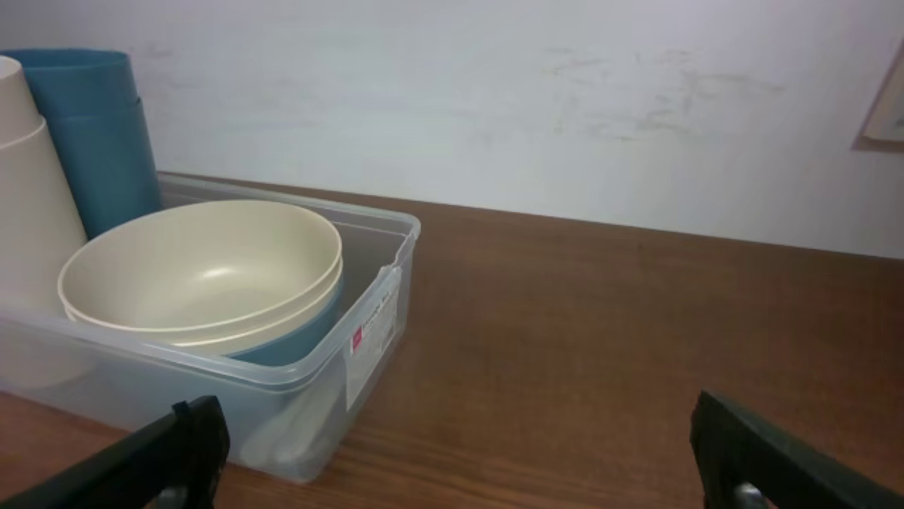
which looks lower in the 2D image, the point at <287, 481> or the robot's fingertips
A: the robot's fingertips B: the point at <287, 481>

B

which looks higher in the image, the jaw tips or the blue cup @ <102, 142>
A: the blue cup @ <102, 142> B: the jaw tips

A

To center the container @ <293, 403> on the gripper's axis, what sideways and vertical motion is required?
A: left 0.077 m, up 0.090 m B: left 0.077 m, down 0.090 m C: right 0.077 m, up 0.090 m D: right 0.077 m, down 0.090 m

B

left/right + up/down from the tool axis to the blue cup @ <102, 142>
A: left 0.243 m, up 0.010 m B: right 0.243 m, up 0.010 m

A

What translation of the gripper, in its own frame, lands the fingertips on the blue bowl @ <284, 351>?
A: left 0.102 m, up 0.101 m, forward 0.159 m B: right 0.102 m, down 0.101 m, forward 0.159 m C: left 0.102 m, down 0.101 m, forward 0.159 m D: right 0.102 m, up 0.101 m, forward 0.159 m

C

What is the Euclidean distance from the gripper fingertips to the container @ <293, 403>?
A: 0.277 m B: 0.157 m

B

